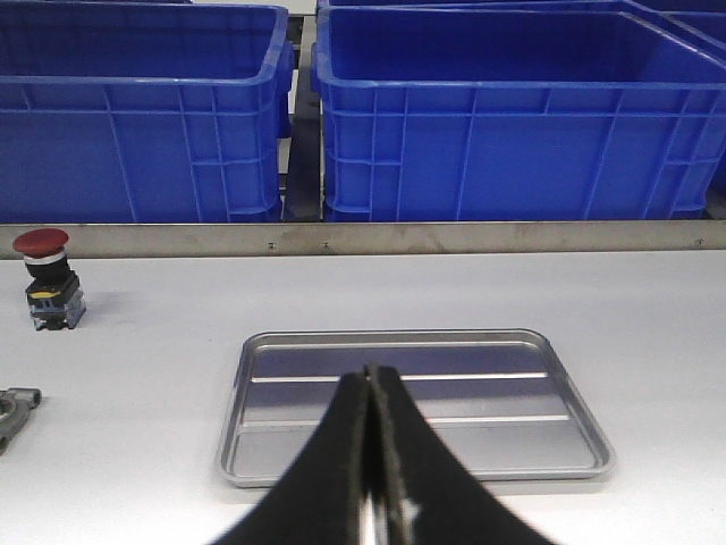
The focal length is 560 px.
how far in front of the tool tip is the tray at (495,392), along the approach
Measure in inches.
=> 9.4 in
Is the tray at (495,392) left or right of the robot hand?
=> right
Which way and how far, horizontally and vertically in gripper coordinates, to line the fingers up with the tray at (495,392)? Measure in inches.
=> right 3.6 in, down 6.1 in
